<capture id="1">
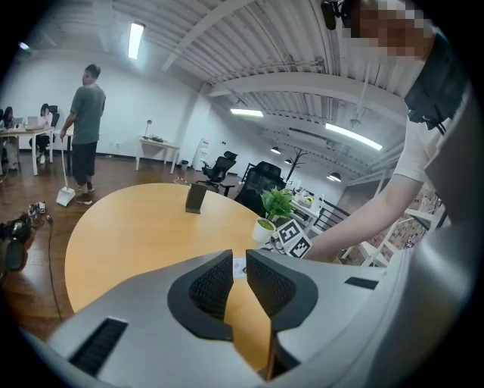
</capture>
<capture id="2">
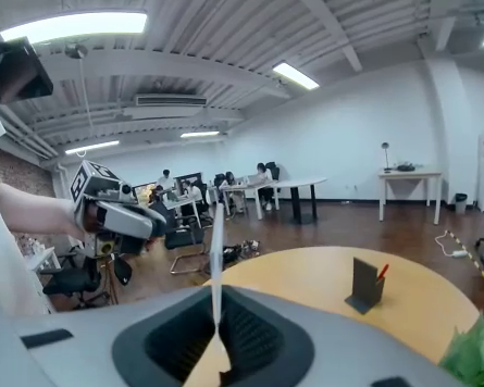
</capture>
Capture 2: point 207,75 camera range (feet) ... 7.5
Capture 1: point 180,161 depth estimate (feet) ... 12.0
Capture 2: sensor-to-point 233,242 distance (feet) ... 9.7
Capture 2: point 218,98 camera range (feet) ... 12.7
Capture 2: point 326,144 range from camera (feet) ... 12.1
